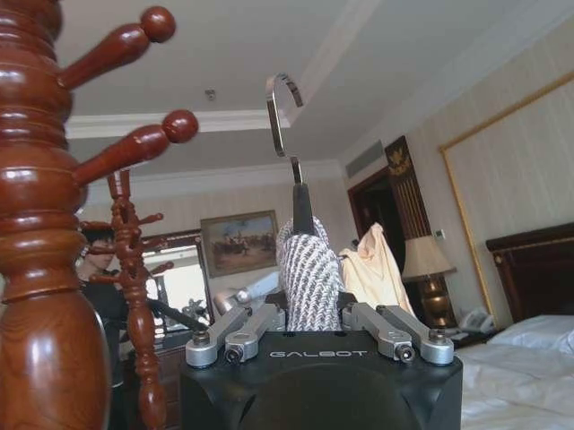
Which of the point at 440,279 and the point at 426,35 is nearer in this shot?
the point at 426,35

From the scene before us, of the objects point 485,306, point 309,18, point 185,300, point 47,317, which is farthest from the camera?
point 185,300

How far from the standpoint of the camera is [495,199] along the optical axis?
2463 millimetres

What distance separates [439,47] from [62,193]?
2656 mm

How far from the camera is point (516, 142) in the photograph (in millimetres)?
2268

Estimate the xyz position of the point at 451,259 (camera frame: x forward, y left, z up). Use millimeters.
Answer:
(2912, -1343, -325)

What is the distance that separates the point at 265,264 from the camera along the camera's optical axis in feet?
12.347

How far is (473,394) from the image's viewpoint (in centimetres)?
145.7

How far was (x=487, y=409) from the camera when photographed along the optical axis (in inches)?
50.97

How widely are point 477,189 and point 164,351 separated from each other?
2.720 m

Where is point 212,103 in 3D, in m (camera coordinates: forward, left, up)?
(2.687, 0.586, 0.890)

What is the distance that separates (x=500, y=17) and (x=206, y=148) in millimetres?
2367

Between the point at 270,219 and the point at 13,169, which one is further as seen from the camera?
the point at 270,219

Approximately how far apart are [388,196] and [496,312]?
174.2cm

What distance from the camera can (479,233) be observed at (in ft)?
8.590

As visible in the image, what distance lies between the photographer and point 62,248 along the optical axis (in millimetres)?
291

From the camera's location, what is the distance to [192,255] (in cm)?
349.9
